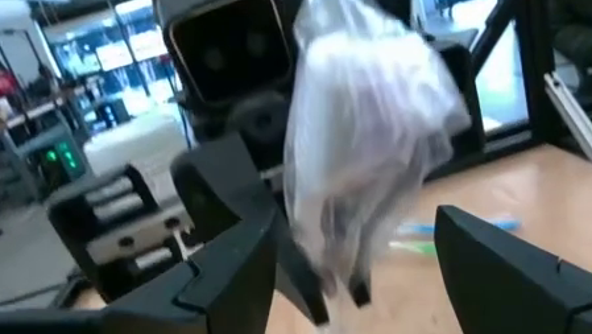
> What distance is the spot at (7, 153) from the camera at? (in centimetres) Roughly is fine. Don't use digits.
Three hundred ninety-six centimetres.
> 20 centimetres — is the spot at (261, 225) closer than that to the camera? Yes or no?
Yes.
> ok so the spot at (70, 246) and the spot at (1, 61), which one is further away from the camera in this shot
The spot at (1, 61).
